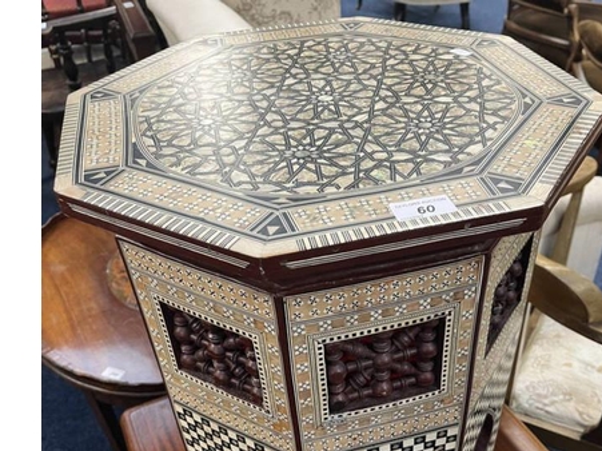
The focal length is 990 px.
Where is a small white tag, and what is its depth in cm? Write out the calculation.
Location: (422, 207)
Edge pixels: (391, 211), (453, 204)
Span in pixels = sqrt((453 - 391)**2 + (211 - 204)**2) = 62 px
Actual span ~ 4.7 cm
Distance = focal length * actual span / span in pixels = 990 * 4.7 / 62 = 75.0 cm
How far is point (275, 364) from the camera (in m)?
0.82
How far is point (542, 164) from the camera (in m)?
0.80
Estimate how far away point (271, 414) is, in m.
0.86
